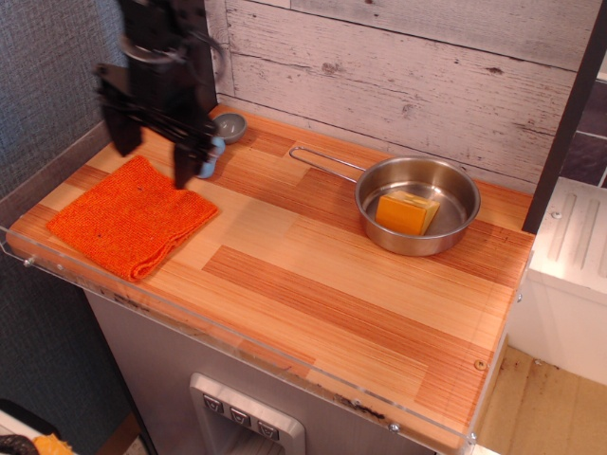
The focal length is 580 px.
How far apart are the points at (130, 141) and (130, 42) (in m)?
0.107
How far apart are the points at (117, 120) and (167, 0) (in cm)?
11.4
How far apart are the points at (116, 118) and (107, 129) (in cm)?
1.6
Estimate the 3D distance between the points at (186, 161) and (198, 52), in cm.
7.6
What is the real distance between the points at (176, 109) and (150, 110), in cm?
1.8
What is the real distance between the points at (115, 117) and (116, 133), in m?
0.015
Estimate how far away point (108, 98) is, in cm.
41.9
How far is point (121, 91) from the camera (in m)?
0.404
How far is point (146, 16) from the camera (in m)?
0.347
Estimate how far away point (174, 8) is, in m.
0.339
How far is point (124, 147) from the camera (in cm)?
45.2
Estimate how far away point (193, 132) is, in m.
0.406
